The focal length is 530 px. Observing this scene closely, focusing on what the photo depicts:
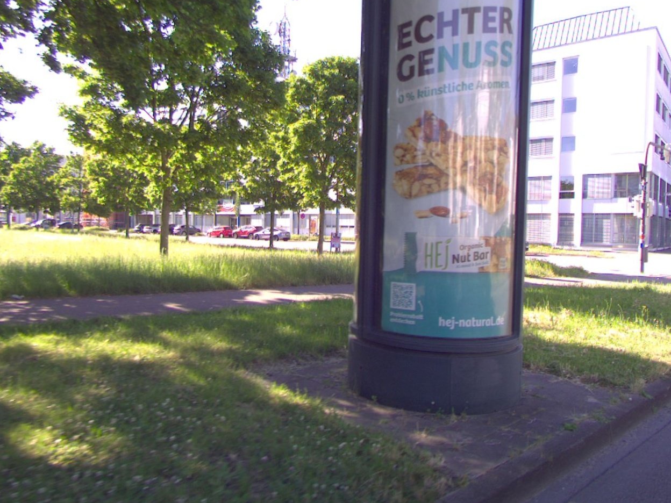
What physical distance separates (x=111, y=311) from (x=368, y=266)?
465 cm

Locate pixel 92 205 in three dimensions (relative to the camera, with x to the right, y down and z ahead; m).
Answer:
(-22.15, -4.08, 47.59)

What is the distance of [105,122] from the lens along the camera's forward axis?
13.7 m

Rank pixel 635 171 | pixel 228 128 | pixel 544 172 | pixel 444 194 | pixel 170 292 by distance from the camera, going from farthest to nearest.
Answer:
pixel 544 172
pixel 635 171
pixel 228 128
pixel 170 292
pixel 444 194

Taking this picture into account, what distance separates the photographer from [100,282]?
961 cm

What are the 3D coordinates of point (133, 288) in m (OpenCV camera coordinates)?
(-3.76, 0.67, 9.78)

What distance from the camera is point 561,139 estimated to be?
5125 centimetres

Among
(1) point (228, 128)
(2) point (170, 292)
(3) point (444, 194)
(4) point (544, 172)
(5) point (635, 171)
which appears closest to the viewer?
(3) point (444, 194)

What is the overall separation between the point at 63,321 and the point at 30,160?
182 ft

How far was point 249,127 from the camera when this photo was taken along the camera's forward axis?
16259 millimetres

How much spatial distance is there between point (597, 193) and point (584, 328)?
4771cm

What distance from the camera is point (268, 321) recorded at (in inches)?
267

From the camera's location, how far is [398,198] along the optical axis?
4288 millimetres

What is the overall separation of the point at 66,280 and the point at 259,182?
2254 centimetres

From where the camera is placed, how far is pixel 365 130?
14.7ft

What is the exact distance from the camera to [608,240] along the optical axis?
4936cm

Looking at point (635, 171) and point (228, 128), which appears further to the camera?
point (635, 171)

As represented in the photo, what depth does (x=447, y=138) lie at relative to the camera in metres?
4.19

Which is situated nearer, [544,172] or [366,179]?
[366,179]

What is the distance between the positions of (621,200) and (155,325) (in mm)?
50541

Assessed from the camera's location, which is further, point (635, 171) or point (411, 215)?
point (635, 171)

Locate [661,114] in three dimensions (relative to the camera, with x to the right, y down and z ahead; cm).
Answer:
(2892, -1177, 4855)

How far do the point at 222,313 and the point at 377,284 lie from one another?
386cm
